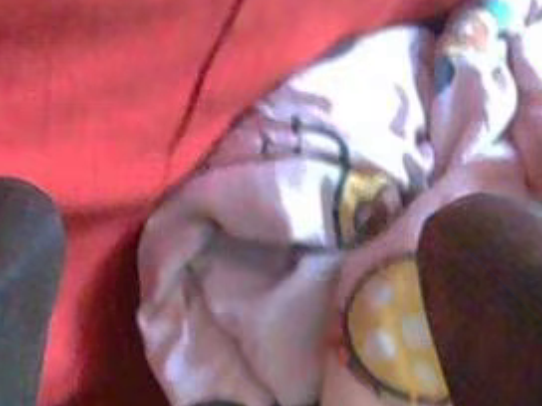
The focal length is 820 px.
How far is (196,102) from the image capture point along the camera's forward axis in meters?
0.31

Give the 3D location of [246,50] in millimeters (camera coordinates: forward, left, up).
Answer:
(315, 11, 60)

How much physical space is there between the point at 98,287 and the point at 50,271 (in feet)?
0.97

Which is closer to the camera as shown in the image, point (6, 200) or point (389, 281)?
point (6, 200)

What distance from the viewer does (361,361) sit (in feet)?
1.20

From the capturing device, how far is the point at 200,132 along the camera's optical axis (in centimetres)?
34.5

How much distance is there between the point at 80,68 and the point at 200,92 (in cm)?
9.6

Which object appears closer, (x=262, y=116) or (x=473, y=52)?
(x=262, y=116)

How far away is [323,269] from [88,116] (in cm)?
19.2

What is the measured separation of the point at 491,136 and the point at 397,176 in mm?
59

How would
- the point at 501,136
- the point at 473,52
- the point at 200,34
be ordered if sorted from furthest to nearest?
the point at 473,52, the point at 501,136, the point at 200,34

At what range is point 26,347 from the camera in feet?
0.26

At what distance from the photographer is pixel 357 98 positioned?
446 mm

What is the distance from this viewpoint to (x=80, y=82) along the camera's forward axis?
0.713 feet

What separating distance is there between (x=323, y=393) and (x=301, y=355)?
0.02m

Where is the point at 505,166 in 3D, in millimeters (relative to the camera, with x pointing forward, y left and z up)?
(410, -114, 18)

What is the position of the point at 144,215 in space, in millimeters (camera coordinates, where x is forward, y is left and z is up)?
(393, 64, -7)

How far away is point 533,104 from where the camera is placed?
0.44 m

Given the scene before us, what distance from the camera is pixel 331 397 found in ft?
1.22

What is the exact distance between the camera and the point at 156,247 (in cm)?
40.6

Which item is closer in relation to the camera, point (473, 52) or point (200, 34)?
point (200, 34)

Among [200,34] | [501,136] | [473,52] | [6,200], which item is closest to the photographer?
[6,200]
